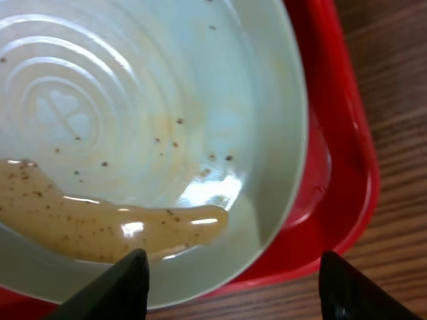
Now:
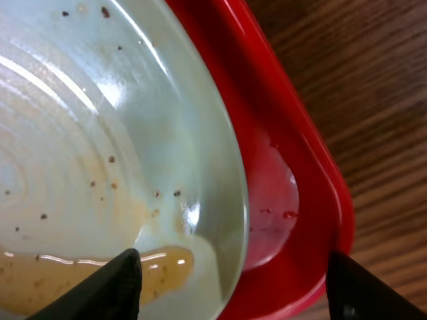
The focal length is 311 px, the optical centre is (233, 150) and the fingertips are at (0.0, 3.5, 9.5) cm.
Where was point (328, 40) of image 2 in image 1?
[380, 47]
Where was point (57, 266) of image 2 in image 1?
[103, 210]
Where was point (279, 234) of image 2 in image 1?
[307, 204]
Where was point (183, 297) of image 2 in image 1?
[214, 251]
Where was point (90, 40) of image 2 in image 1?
[188, 17]
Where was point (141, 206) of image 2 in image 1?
[194, 165]
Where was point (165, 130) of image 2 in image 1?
[233, 102]
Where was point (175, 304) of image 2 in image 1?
[206, 256]
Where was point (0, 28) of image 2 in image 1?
out of view
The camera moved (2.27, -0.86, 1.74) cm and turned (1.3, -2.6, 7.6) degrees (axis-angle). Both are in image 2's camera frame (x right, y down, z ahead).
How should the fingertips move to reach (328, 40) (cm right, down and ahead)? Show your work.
Same point in image 1: (380, 47)
Lens distortion: small
Corrected for the turn = (380, 47) rotated by (-1.3, 2.6, -7.6) degrees = (382, 33)
Shift in x = 382 - 328 = 54 px
Pixels from centre = 382 - 233 = 149 px
Depth = (focal length × move right - pixels from centre × move ahead) / shift = (311 × 2.27 - 149 × 1.74) / 54 = (705.97 - 259.26) / 54 = 446.71 / 54 = 8.3 cm
Right of the camera = (x - centre x) × depth / focal length = (328 - 233) × 8.3 / 311 = 2.5 cm
Down from the camera = (y - centre y) × depth / focal length = (40 - 150) × 8.3 / 311 = -2.9 cm
Offset = (right, down, depth) - fingertips = (2.5, -2.9, 8.3) - (0.0, 3.5, 9.5) = (2.5, -6.4, -1.2) cm
If I closed now, would that point be between the fingertips? no
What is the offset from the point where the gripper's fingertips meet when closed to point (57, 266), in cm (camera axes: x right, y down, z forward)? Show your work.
Same point in image 1: (103, 210)
Lens distortion: small
Corrected for the turn = (103, 210) rotated by (-1.3, 2.6, -7.6) degrees = (128, 232)
Shift in x = 128 - 57 = 71 px
Pixels from centre = 128 - 233 = -105 px
Depth = (focal length × move right - pixels from centre × move ahead) / shift = (311 × 2.27 - (-105) × 1.74) / 71 = (705.97 - (-182.7)) / 71 = 888.67 / 71 = 12.5 cm
Right of the camera = (x - centre x) × depth / focal length = (57 - 233) × 12.5 / 311 = -7.1 cm
Down from the camera = (y - centre y) × depth / focal length = (266 - 150) × 12.5 / 311 = 4.7 cm
Offset = (right, down, depth) - fingertips = (-7.1, 4.7, 12.5) - (0.0, 3.5, 9.5) = (-7.1, 1.2, 3.0) cm
If I closed now, would that point be between the fingertips? no
